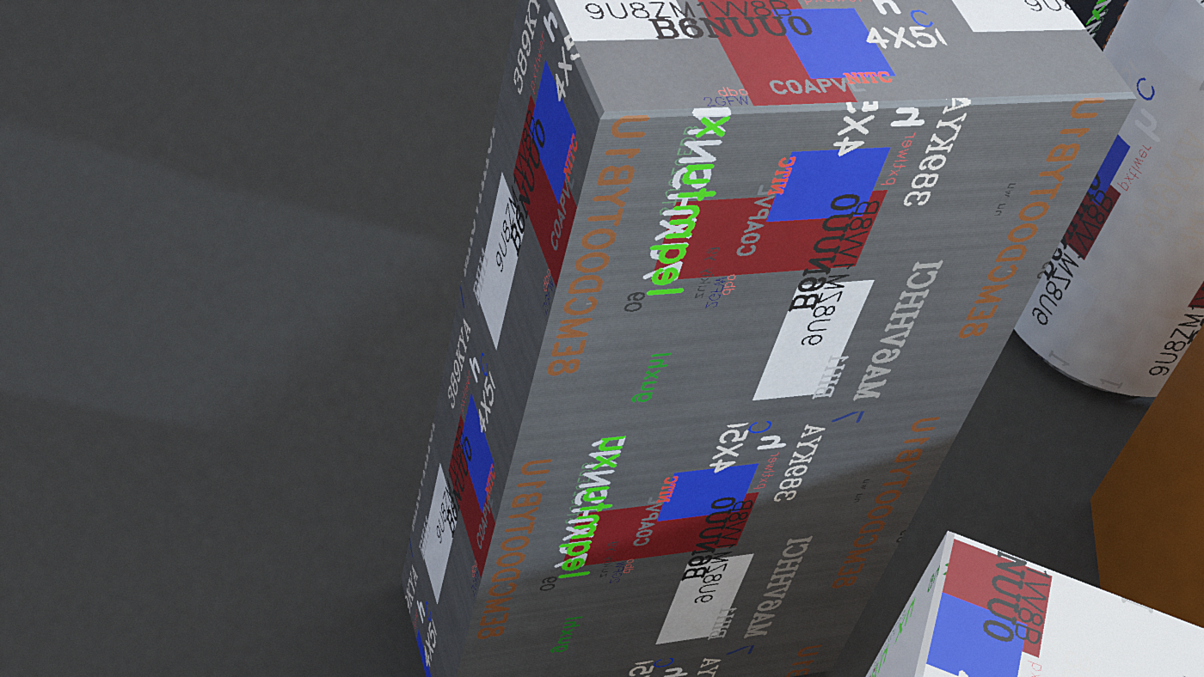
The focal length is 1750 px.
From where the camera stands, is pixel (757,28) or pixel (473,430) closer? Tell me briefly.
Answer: Closer: pixel (757,28)
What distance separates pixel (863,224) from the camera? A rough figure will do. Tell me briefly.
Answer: Approximately 287 mm.
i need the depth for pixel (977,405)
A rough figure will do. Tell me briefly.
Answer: Estimated at 474 mm.
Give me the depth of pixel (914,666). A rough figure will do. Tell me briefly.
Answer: It's about 201 mm away.
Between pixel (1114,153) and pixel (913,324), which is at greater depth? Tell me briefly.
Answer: Pixel (1114,153) sits farther back.
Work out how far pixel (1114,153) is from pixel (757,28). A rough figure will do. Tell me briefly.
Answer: It comes to 198 mm.
